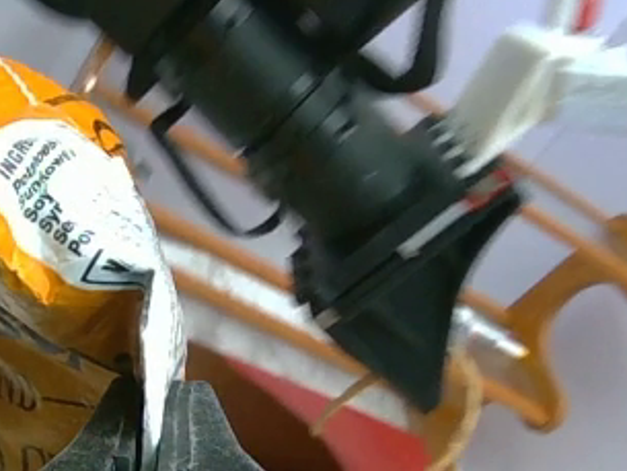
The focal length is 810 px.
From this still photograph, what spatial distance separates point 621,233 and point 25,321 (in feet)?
2.353

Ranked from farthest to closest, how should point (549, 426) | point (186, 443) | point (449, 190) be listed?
point (549, 426)
point (449, 190)
point (186, 443)

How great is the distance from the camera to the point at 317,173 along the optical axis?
1.022 feet

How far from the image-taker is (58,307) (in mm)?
112

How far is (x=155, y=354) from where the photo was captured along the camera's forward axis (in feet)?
0.392

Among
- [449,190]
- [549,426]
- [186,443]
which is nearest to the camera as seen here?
[186,443]

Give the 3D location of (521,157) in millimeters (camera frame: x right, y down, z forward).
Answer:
(223, -84, 932)

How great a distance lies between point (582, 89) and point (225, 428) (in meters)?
0.232

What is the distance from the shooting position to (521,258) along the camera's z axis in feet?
2.765

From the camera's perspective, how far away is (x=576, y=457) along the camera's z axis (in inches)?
31.07

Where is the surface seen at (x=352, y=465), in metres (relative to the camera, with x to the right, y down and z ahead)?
(0.018, 0.110, 0.386)

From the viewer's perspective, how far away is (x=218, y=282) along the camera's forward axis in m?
0.833

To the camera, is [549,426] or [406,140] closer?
[406,140]

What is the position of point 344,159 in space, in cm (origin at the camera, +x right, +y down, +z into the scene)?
(1.1, -2.8, 30.9)

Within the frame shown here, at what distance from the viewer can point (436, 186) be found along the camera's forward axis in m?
0.311

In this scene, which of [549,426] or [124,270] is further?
[549,426]

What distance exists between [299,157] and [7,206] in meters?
0.208

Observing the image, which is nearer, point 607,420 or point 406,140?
point 406,140

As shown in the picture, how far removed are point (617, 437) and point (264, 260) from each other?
0.381 m

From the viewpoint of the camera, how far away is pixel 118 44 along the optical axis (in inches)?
11.35

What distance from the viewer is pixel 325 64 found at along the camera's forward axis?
30.4cm

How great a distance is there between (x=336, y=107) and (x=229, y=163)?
404 millimetres
